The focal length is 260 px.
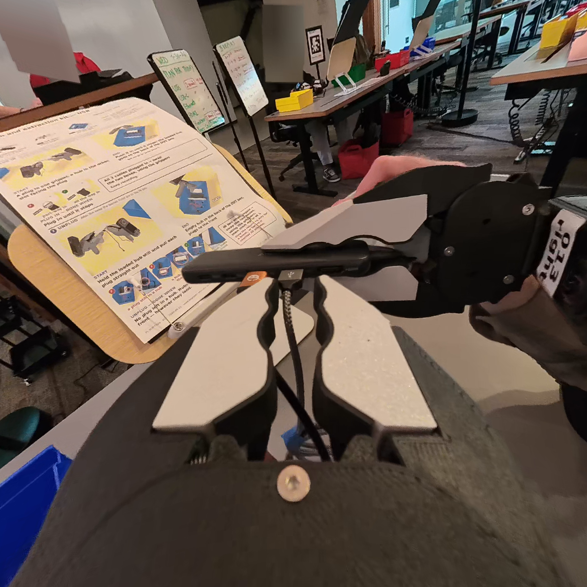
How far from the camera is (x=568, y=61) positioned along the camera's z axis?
118.6cm

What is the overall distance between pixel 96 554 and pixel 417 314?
180 millimetres

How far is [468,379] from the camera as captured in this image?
36.9 cm

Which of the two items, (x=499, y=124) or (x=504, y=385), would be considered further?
(x=499, y=124)

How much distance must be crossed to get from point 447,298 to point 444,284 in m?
0.011

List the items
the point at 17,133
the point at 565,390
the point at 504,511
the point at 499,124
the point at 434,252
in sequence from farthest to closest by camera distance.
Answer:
the point at 499,124 → the point at 17,133 → the point at 565,390 → the point at 434,252 → the point at 504,511

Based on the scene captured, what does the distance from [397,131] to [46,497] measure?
379.8cm

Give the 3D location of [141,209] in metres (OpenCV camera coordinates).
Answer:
(-0.215, -0.119, 0.381)

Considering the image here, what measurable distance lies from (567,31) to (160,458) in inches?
97.69

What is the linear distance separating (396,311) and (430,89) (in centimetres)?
458.2

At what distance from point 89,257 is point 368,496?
0.408m

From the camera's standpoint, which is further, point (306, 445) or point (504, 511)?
point (306, 445)

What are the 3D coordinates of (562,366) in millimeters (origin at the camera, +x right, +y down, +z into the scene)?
(249, 68, 238)

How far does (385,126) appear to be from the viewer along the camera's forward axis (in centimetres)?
315.5

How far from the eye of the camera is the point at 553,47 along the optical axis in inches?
57.02

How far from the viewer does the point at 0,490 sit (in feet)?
1.055

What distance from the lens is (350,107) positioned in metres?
2.295

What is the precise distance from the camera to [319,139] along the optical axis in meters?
2.654

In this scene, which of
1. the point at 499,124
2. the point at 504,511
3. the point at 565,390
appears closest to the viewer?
the point at 504,511

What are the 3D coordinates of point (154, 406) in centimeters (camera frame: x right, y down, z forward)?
(-3.5, 2.9, 6.6)

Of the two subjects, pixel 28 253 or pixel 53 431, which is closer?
pixel 28 253

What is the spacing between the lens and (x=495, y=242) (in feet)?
0.493

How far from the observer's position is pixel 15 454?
4.214 feet
